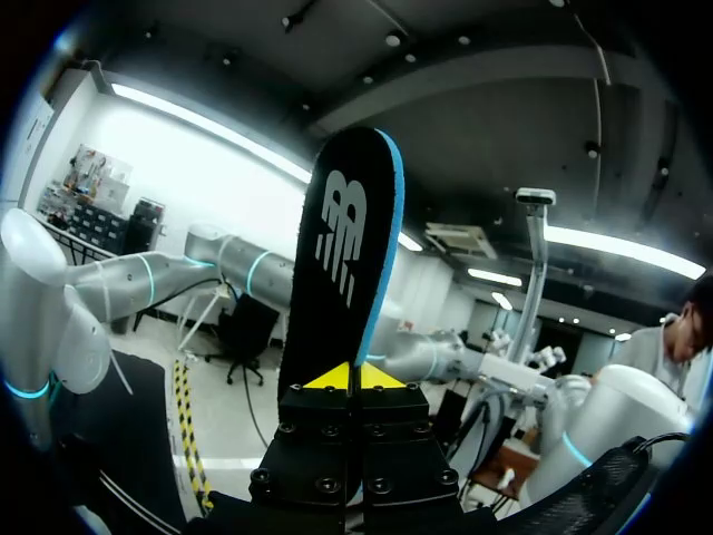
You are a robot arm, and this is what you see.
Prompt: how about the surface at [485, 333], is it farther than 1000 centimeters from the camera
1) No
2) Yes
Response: 1)

